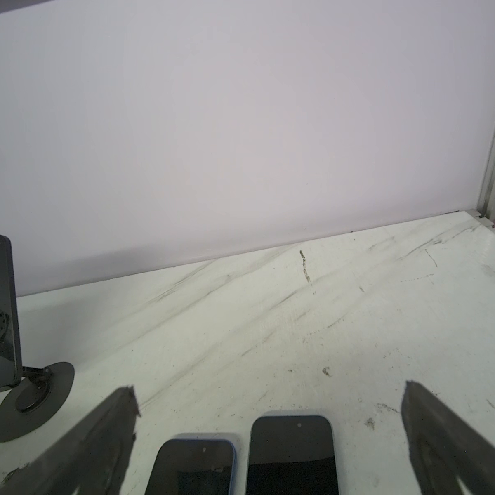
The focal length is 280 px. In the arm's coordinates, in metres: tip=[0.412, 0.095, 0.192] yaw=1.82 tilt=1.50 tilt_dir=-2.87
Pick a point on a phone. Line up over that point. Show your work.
Phone: pixel (292, 451)
Going straight down, the gripper lands: below the image
Error right in the image ≈ -0.008 m
Error up in the image ≈ 0.056 m
Image right, in the arm's axes = (cos(yaw), sin(yaw)) = (cos(1.82), sin(1.82)) = (-0.247, 0.969)
Image up, in the arm's axes = (-sin(yaw), cos(yaw)) = (-0.969, -0.247)
Move = error right · image right + error up · image up = -0.008 · (-0.247, 0.969) + 0.056 · (-0.969, -0.247) = (-0.052, -0.022) m
Target = tip + move = (0.412, 0.095) + (-0.052, -0.022) = (0.360, 0.073) m
Length of the move = √((-0.052)² + (-0.022)²) = 0.056 m
Lined up before the move (within 0.02 m)? 0.056 ≥ 0.02, so no
